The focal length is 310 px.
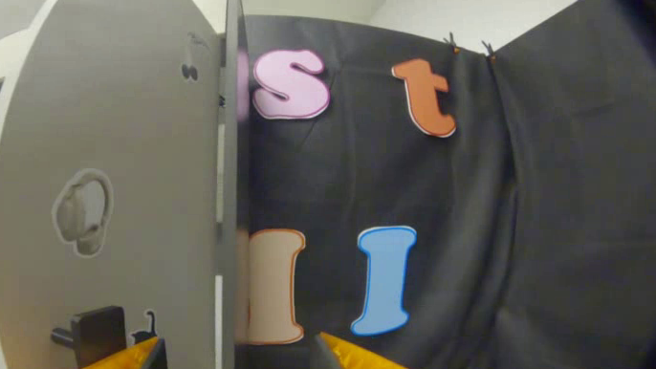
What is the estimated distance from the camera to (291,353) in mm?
659

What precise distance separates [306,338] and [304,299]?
122mm

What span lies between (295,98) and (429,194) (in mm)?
440

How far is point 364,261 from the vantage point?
72.9cm

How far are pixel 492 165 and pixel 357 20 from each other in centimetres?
176.6

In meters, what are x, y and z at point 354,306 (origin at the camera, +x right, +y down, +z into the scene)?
(0.082, 0.337, 0.712)

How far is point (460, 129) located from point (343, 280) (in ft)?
1.90

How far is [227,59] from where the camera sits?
36.0 centimetres

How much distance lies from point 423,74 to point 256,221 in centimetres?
68.3

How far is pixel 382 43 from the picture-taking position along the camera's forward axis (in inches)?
33.29

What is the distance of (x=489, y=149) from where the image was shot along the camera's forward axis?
814 millimetres

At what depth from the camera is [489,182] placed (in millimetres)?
799

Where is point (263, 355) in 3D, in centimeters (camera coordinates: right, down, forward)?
(-13.3, 47.9, 64.0)

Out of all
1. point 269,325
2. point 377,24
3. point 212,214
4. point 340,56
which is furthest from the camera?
point 377,24

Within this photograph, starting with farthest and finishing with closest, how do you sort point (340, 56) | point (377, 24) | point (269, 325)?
1. point (377, 24)
2. point (340, 56)
3. point (269, 325)

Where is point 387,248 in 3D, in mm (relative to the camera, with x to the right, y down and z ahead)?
(155, 173, 745)

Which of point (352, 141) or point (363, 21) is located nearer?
point (352, 141)

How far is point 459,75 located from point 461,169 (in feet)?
1.13

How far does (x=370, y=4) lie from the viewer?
180.7cm

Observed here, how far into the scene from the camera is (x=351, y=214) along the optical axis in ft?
2.41

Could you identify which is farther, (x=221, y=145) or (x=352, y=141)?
(x=352, y=141)

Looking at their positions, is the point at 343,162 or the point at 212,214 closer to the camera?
the point at 212,214

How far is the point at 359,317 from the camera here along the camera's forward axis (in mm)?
712
